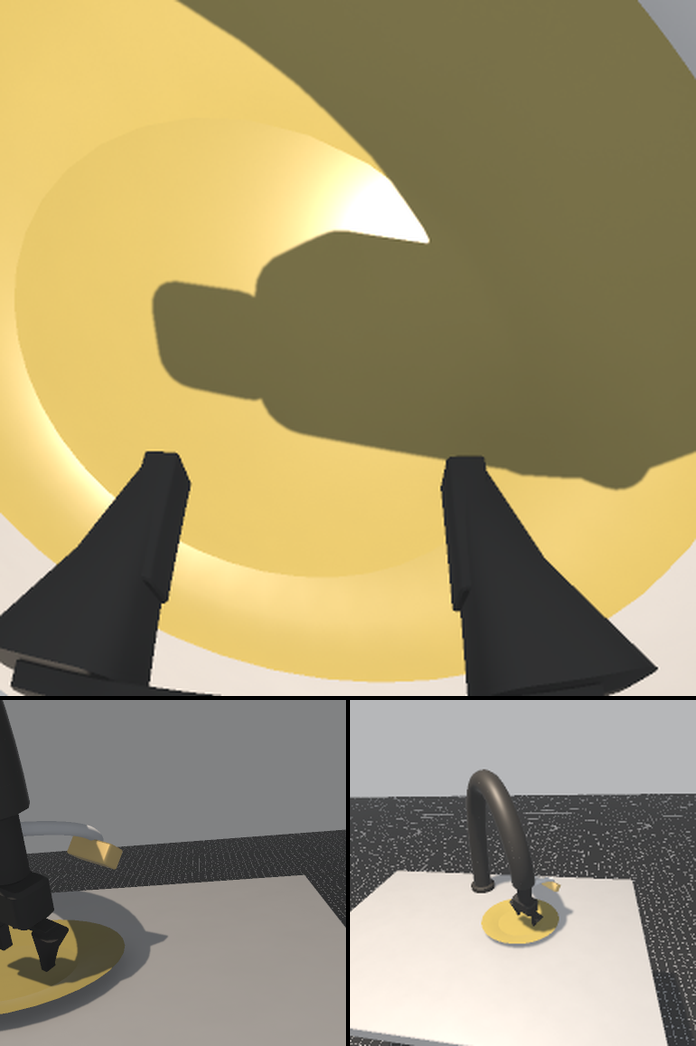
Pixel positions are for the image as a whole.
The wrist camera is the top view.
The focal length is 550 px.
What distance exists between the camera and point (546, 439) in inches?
4.69

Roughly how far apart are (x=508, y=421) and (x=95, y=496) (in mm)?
137

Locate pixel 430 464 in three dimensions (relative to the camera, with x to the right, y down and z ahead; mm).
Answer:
(20, 29, 133)

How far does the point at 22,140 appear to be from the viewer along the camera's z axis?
0.106 m

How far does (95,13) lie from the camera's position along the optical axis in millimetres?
85

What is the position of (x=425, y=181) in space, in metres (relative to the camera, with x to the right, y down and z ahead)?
(0.014, -0.030, 0.097)

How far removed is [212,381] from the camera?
0.134 meters

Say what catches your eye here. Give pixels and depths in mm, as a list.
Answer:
- plate [322, 257]: 111 mm

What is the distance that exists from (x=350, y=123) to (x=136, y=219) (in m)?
0.054

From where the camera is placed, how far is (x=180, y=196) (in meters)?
0.110

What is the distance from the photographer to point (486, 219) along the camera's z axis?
0.097m

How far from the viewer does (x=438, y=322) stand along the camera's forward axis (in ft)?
0.369

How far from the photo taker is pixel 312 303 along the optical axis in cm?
11.6
